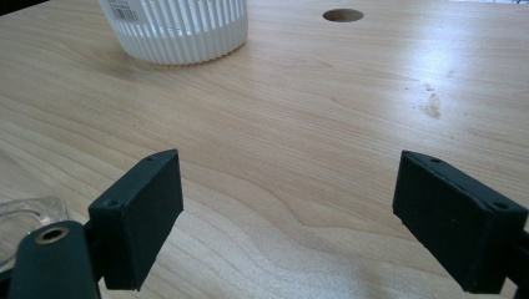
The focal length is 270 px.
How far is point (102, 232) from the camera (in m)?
0.064
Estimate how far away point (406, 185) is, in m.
0.092
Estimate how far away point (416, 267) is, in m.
0.119
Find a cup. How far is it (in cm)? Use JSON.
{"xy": [177, 33], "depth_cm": 24.2}
